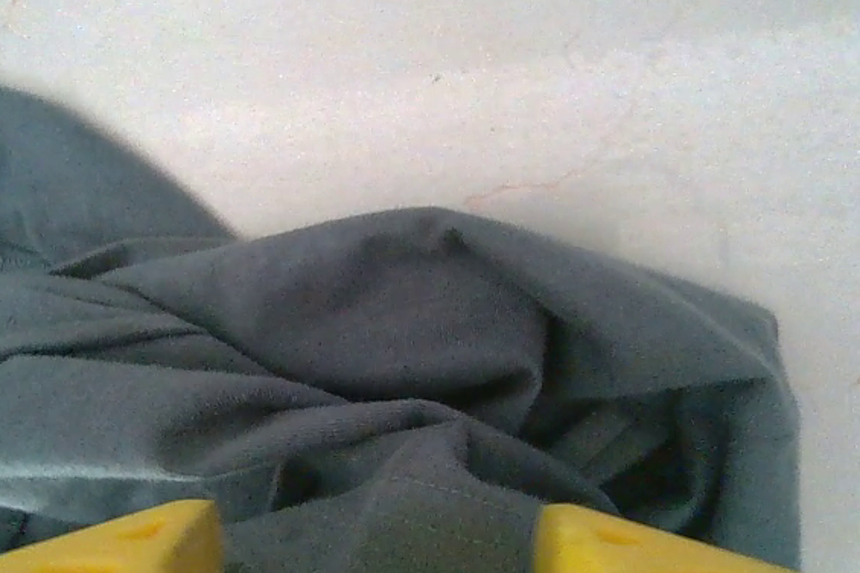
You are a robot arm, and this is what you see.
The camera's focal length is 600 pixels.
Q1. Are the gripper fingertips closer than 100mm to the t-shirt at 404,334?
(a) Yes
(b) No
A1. a

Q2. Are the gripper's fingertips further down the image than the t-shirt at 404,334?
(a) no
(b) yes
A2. b

